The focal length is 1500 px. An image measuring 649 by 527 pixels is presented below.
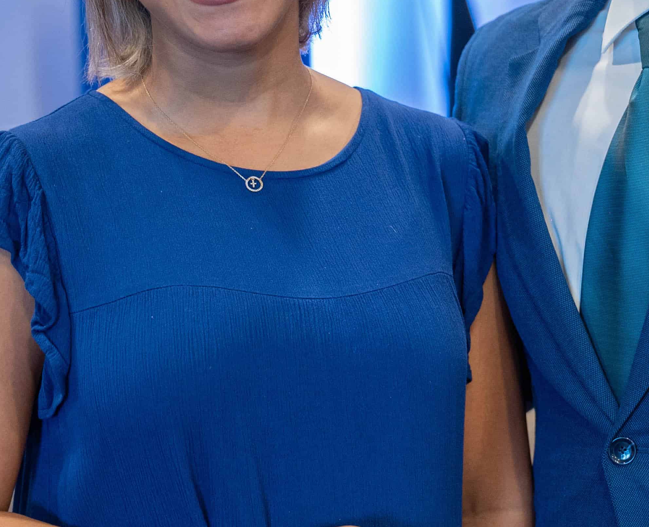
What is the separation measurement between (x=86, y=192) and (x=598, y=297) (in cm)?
53

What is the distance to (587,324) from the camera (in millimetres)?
1545

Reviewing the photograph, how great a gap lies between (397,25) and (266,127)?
28.1ft

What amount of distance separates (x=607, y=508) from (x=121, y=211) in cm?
57

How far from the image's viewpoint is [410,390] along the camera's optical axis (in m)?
1.53

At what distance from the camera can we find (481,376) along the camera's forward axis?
1665mm

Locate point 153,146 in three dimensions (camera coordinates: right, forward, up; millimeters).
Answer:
(-174, 1566, 121)

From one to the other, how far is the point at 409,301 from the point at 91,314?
0.31 meters

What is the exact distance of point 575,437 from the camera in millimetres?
1574

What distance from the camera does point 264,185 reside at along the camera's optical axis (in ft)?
5.17

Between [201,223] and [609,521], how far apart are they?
51cm

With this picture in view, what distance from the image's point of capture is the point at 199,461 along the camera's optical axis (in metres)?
1.49

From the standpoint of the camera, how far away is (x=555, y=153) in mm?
1630

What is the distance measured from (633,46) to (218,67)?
45 centimetres

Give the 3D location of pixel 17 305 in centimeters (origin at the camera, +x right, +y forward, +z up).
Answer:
(-29, 147, -4)

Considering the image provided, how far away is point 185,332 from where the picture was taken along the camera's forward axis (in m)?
1.47

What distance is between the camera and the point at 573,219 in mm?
1584

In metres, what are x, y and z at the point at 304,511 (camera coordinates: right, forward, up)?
(-0.02, 1.52, -0.25)
